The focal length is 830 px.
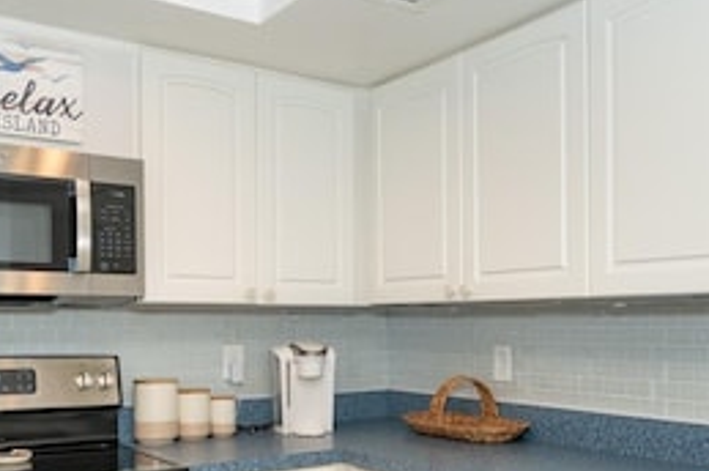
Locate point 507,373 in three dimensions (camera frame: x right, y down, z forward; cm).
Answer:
(52, 48, 275)

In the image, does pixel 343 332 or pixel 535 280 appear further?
pixel 343 332

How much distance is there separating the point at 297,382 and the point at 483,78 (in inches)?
44.3

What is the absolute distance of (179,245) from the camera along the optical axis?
2.57m

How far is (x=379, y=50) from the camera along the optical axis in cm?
263

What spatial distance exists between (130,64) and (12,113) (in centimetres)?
38

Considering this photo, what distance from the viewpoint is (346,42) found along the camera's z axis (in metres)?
2.55

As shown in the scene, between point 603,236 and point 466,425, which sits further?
point 466,425

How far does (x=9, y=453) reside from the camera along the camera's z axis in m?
2.24

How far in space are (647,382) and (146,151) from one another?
162 centimetres

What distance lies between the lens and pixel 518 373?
271 centimetres

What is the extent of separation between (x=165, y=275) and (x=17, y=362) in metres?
0.49

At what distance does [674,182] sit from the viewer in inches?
74.4

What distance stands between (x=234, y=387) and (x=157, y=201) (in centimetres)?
76

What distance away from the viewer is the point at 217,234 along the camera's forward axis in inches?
104

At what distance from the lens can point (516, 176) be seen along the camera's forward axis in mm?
2335

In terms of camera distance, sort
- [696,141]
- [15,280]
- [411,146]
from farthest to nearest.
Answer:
1. [411,146]
2. [15,280]
3. [696,141]

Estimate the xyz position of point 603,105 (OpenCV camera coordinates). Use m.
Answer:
(0.62, -0.31, 2.09)

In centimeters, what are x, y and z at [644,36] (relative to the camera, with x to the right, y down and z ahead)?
(69, -46, 200)

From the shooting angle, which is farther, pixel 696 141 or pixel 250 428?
pixel 250 428

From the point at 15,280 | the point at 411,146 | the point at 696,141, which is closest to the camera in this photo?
the point at 696,141

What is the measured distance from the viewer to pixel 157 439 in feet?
8.44

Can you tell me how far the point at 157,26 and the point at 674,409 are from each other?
180 cm
